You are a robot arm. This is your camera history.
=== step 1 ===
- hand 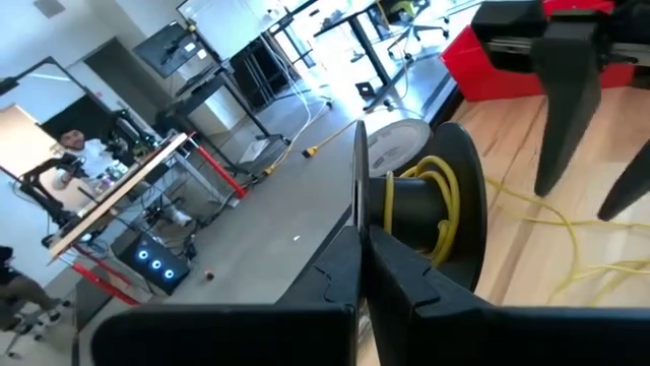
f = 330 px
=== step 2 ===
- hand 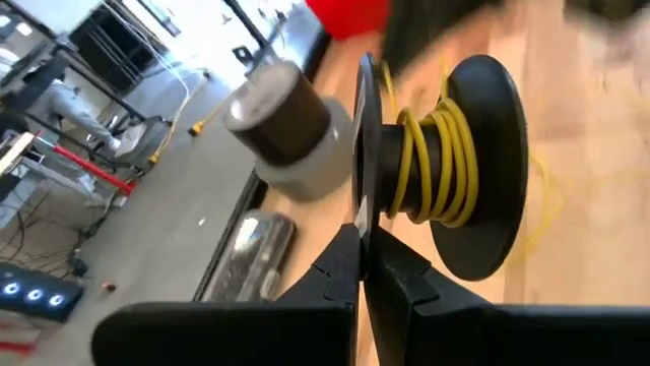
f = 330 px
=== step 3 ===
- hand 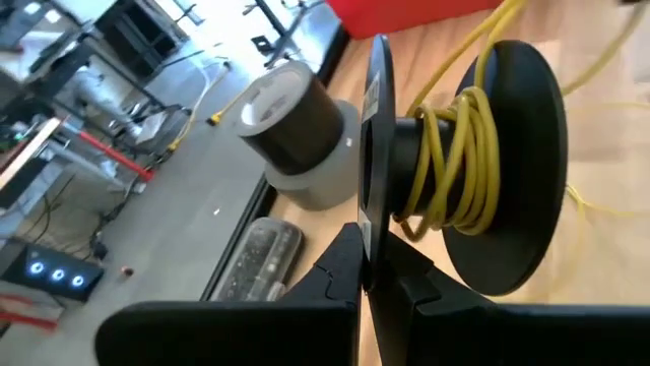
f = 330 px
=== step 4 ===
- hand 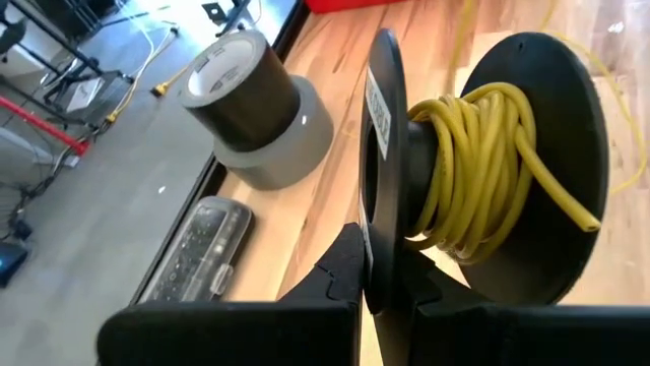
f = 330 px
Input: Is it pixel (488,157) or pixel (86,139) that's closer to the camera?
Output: pixel (488,157)
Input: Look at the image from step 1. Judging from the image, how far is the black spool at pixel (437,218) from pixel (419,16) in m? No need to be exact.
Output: 3.8 m
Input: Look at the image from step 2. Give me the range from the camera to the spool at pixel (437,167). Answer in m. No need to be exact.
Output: 0.1 m
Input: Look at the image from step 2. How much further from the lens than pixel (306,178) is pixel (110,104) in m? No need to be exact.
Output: 3.2 m
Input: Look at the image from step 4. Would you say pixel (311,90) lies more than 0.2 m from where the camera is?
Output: yes
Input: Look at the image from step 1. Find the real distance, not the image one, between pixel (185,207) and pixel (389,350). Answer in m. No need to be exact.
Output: 3.7 m
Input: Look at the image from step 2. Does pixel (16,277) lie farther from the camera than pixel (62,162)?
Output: no
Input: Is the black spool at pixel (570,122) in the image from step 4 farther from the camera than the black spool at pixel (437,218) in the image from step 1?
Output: no
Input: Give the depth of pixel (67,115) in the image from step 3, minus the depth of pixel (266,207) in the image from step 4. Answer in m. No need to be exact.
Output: 2.2 m
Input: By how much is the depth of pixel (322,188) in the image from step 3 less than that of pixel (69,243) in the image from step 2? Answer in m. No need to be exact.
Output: 2.4 m
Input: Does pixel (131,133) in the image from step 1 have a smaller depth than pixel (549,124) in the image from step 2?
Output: no
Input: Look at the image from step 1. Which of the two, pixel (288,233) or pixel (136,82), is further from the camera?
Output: pixel (136,82)
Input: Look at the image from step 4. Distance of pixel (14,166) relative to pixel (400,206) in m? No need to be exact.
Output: 3.5 m
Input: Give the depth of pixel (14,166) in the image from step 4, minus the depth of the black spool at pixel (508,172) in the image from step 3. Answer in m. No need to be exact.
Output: 2.5 m
